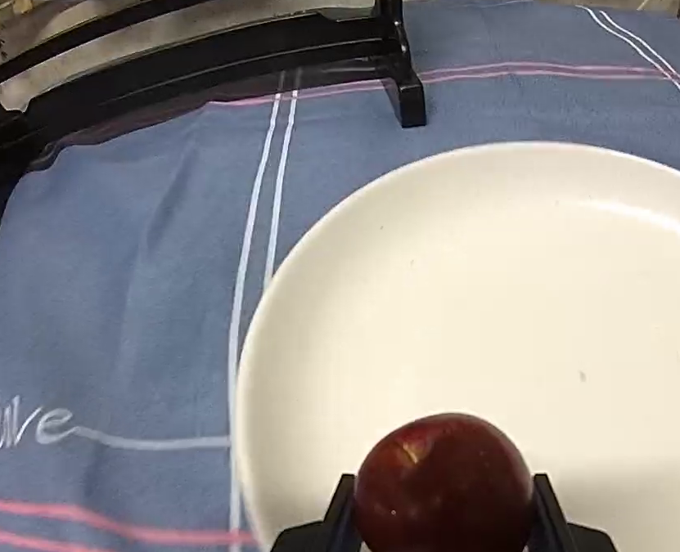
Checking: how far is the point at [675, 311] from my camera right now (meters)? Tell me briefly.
Roughly 0.178 meters from the viewpoint.

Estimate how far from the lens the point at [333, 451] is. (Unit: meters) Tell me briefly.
Looks like 0.156 meters.

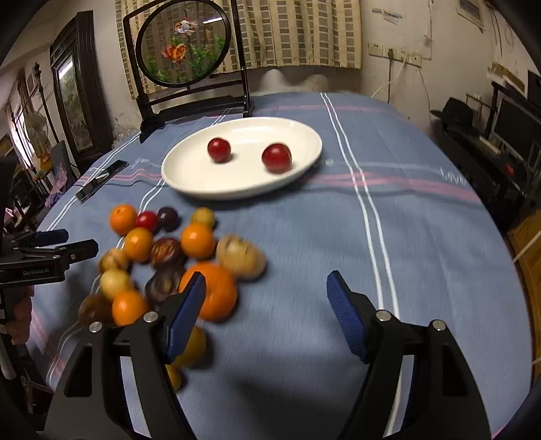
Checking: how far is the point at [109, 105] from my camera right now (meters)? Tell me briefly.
Roughly 1.122 meters from the viewpoint.

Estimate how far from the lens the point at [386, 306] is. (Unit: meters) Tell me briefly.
Looks like 0.142 meters.

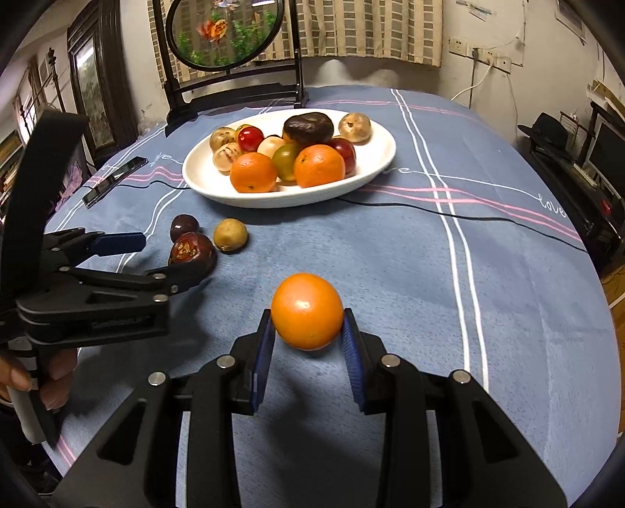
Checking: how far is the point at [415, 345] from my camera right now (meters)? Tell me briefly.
Roughly 0.128 meters from the viewpoint.

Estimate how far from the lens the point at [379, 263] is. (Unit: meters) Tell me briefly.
Looks like 0.169 meters.

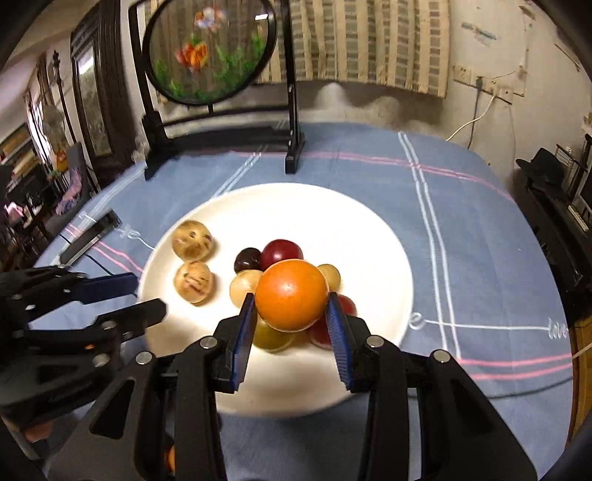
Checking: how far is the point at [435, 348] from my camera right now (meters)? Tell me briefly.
Roughly 0.148 meters from the viewpoint.

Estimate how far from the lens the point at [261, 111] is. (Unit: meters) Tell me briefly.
Looks like 0.378 meters.

